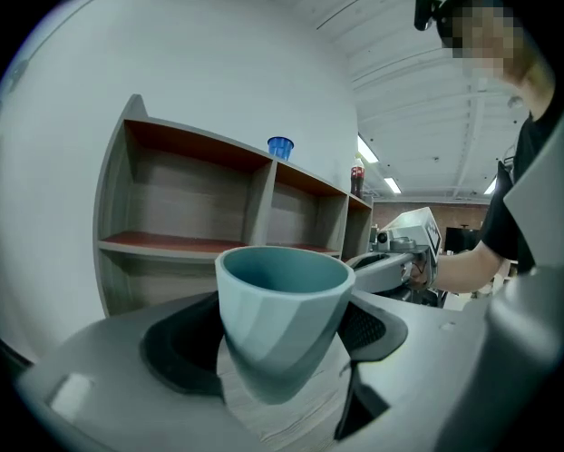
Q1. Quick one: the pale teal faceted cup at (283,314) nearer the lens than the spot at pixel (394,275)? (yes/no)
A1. Yes

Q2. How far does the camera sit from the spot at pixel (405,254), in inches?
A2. 5.7 inches

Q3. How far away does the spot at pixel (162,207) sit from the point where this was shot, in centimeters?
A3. 26.6 centimeters

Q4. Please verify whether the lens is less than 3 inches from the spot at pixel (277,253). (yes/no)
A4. No

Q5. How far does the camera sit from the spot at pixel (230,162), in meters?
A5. 0.316 meters

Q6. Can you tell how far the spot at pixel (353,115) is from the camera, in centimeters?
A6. 73.9 centimeters

